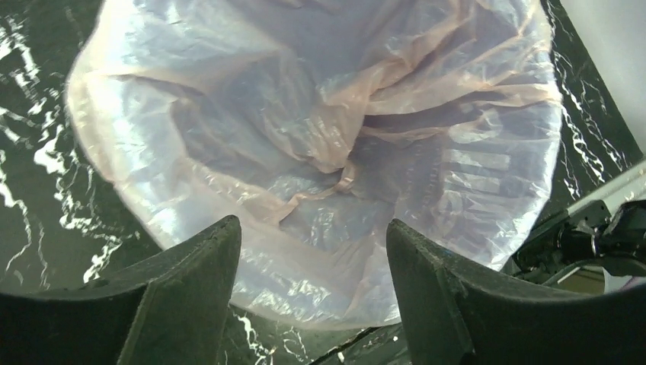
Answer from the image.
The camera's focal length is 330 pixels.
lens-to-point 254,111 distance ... 30.1 cm.
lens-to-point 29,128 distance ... 37.6 cm.
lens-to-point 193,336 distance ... 9.6 cm.
